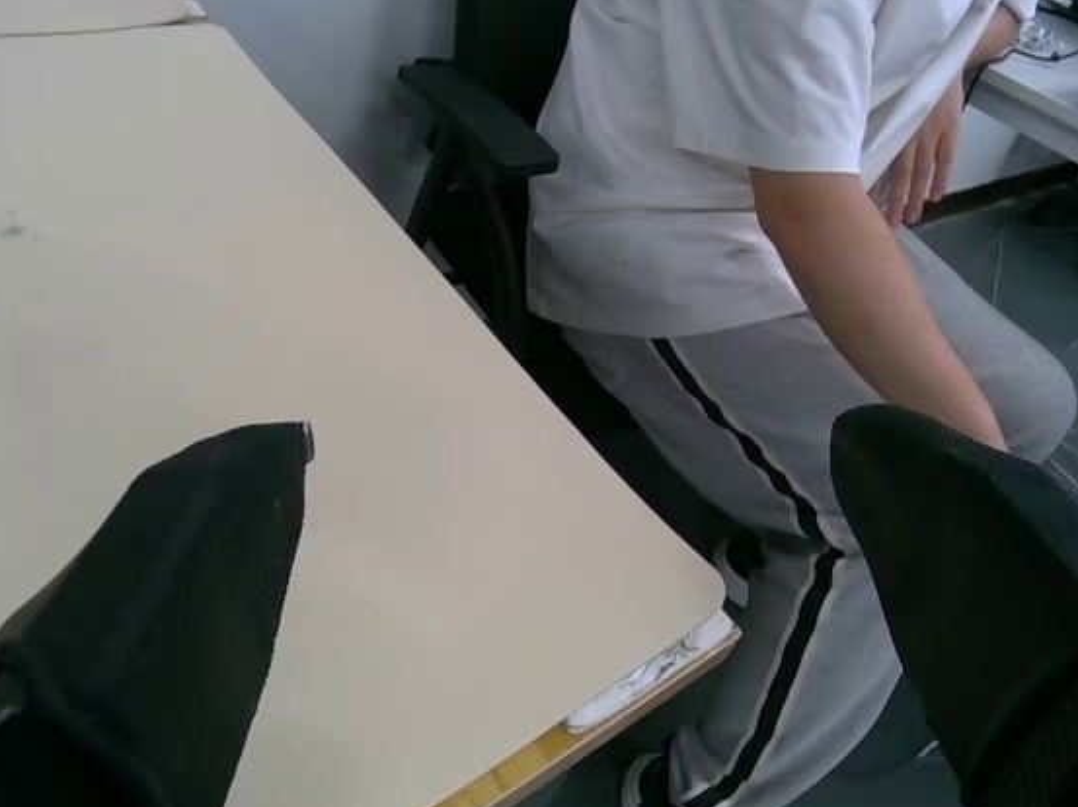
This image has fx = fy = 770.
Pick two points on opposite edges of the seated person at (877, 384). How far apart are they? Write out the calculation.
Physical span ~ 41.5 cm
Endpoints: (624, 401), (1065, 373)
Span in the image = sqrt((1065 - 624)**2 + (401 - 373)**2) = 442 px
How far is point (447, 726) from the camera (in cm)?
21.1
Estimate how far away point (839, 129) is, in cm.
54.5
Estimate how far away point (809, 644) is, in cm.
67.5
